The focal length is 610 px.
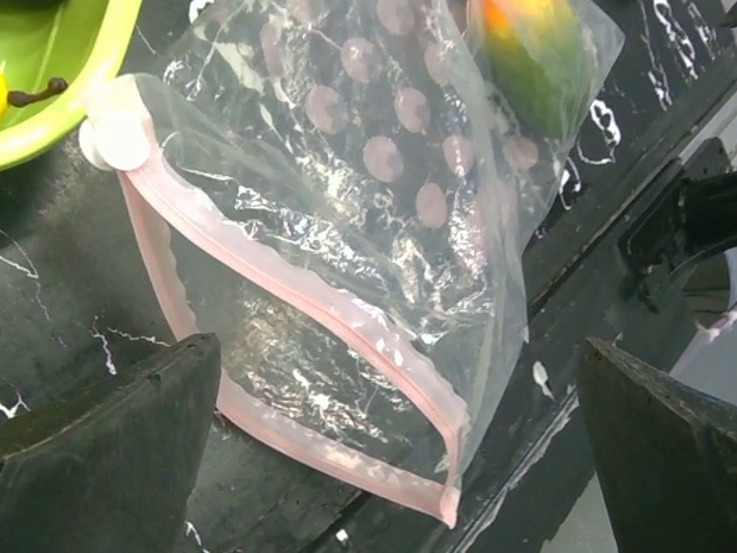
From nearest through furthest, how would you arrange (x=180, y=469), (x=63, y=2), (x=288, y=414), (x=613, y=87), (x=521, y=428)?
(x=180, y=469) < (x=63, y=2) < (x=288, y=414) < (x=521, y=428) < (x=613, y=87)

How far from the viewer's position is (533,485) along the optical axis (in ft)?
1.232

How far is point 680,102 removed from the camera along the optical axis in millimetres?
531

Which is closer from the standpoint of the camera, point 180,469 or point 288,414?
point 180,469

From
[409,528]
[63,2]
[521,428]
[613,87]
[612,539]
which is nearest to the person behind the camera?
[63,2]

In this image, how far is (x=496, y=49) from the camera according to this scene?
366 mm

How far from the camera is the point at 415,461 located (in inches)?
13.13

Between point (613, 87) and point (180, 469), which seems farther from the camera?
point (613, 87)

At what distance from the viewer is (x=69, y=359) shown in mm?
245

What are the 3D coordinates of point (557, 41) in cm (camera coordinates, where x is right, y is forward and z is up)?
(11.4, 35.4, 14.1)

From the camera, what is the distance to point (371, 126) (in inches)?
13.23

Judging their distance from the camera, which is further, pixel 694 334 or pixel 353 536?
pixel 694 334

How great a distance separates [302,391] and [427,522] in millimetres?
109

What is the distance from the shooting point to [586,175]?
44.2cm

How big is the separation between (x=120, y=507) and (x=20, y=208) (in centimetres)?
18.0

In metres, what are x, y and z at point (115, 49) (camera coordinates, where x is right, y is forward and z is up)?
(-0.077, 0.187, 0.069)

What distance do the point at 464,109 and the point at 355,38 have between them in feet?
0.271

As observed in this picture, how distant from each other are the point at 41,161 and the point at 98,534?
0.644 feet

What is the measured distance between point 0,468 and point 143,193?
10.3 cm

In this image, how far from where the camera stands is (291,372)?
0.970 ft

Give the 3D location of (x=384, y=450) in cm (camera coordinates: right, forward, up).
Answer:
(0.9, 32.4, -9.3)

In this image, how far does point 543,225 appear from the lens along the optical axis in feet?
1.347

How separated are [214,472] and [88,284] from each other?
0.098 m
